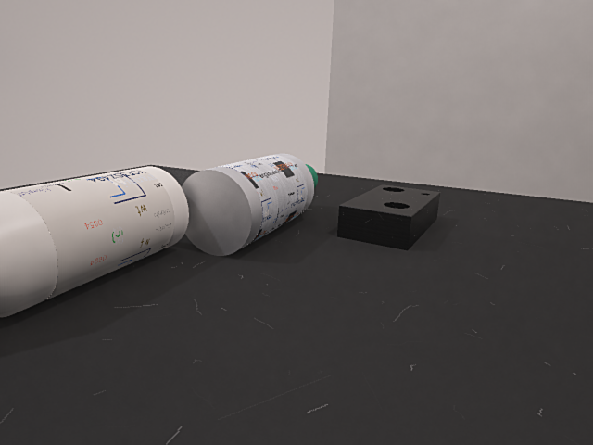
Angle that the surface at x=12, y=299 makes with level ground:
63°
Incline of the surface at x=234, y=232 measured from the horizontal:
90°
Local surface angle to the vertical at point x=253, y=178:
51°
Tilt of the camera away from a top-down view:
74°
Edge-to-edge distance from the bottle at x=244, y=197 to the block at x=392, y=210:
3.3 cm
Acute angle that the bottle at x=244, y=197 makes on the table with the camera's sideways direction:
67°
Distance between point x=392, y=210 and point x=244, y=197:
12.1 cm
